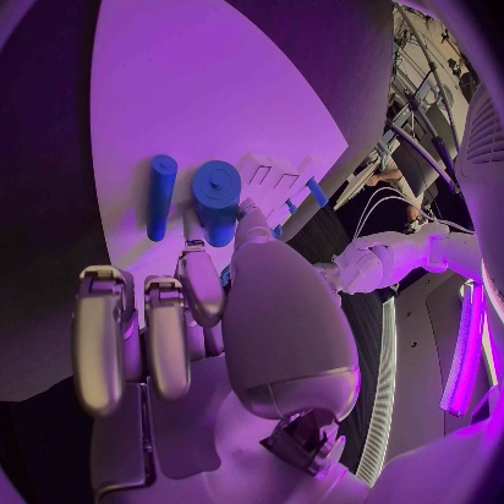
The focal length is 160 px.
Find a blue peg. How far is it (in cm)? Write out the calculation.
Location: (162, 197)
Edges: (156, 241), (165, 155)
Size in the image = √((165 - 156)² + (241 - 155)²) = 86 px
True size ≈ 5.1 cm
Depth = focal length × true size / size in the image = 160 × 5.1 / 86 = 9.5 cm
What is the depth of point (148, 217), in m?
0.099
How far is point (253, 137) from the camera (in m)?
0.117
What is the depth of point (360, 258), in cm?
31.6
